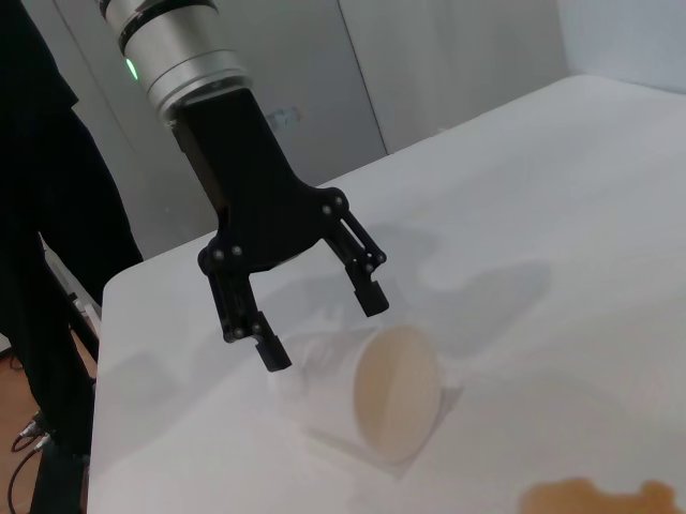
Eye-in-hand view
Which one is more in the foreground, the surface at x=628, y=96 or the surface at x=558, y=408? the surface at x=558, y=408
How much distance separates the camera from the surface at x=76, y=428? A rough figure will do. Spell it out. five feet
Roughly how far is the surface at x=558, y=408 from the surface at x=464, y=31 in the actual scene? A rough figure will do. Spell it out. four feet
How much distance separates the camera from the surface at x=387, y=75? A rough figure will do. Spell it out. six feet
